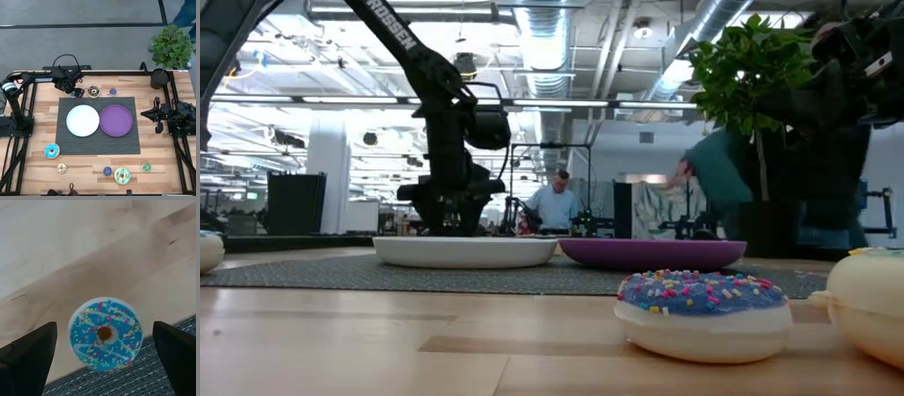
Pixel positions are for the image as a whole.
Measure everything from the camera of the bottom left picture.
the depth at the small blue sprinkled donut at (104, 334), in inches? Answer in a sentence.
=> Seen from the camera, the small blue sprinkled donut at (104, 334) lies at a depth of 4.2in.
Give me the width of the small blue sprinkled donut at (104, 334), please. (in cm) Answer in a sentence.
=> Width-wise, the small blue sprinkled donut at (104, 334) comes in at 4.4cm.
